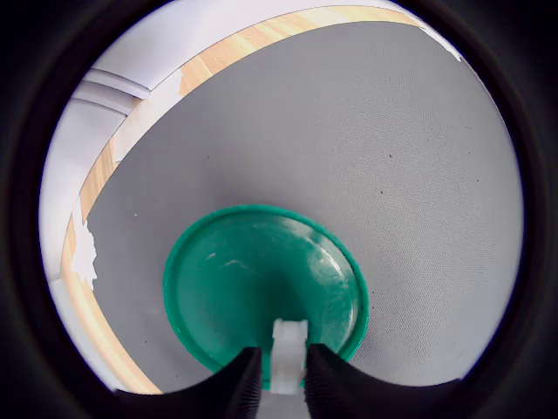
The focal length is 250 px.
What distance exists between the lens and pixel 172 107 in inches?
3.89

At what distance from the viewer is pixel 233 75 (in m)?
0.093

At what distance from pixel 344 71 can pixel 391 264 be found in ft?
0.273

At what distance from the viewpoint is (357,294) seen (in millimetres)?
83

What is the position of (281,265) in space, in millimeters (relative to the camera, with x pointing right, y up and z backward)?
(0, -17, -87)

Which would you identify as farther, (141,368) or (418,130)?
(141,368)

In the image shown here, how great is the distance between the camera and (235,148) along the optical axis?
0.305ft

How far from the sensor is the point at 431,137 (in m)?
0.079

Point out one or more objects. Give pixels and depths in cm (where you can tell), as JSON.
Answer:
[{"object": "green lid", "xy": [262, 278], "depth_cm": 8.8}, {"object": "white terminal", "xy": [288, 353]}]

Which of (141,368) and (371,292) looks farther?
(141,368)

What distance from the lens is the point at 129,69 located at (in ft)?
0.220

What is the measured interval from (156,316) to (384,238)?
0.115 metres

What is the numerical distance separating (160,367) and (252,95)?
0.554 ft

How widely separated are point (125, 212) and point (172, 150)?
0.146 feet

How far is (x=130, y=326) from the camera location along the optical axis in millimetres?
108

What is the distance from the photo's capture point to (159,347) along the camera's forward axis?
4.07 inches

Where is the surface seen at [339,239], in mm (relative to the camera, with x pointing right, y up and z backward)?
(20, -8, -83)
